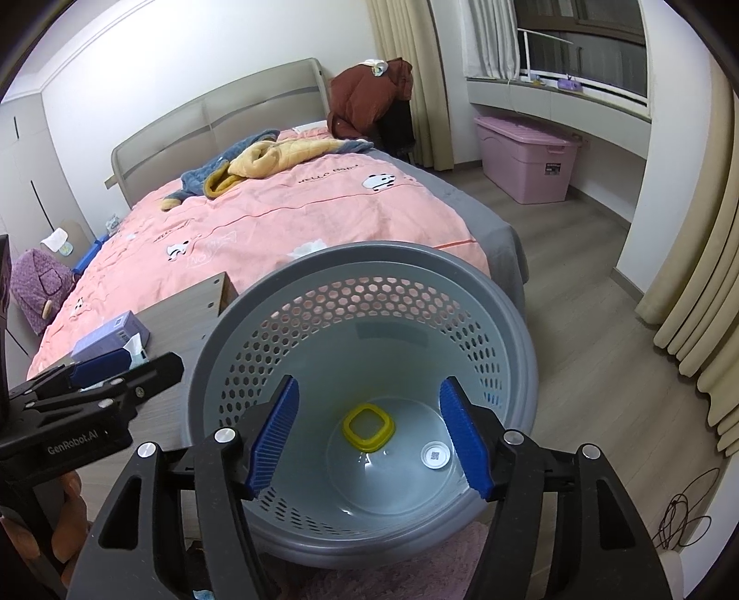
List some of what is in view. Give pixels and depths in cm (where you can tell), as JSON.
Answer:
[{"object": "cable", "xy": [684, 517]}, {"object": "pink storage box", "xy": [527, 157], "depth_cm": 124.3}, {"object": "ring", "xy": [368, 428]}, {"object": "cap", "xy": [435, 456], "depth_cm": 33.9}]

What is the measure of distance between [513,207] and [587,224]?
0.489m

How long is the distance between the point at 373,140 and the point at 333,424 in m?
1.475

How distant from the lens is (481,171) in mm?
1898

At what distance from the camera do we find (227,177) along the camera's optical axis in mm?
958

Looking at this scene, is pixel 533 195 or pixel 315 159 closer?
pixel 315 159

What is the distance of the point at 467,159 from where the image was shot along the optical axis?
190.4 cm

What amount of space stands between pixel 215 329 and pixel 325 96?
224.7 cm

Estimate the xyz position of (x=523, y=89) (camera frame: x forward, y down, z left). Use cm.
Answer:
(110.1, -128.8, -90.1)

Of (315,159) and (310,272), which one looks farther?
(315,159)

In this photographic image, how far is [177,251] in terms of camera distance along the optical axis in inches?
23.50

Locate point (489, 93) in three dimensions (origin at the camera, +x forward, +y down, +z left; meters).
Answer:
(1.360, -1.447, -0.802)

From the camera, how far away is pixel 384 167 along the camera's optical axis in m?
0.767

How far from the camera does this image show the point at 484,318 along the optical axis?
8.11 inches

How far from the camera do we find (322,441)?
376mm

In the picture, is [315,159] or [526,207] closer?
[315,159]

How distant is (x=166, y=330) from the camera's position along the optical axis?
0.926 ft

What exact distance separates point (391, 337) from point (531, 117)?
1.949 m
